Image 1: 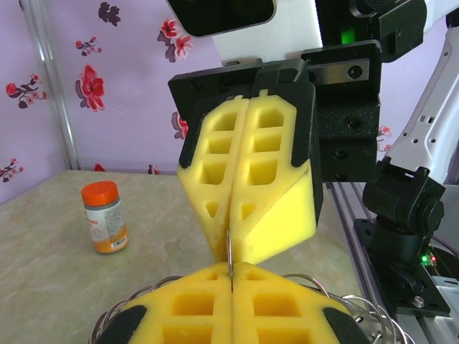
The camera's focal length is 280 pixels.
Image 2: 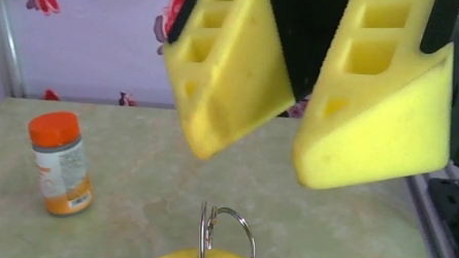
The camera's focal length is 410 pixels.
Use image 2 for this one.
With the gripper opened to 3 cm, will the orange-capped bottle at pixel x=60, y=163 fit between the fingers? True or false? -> false
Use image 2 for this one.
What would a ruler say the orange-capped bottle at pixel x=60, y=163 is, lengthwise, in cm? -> 11.5
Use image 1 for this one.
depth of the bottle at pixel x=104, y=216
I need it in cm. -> 42.3
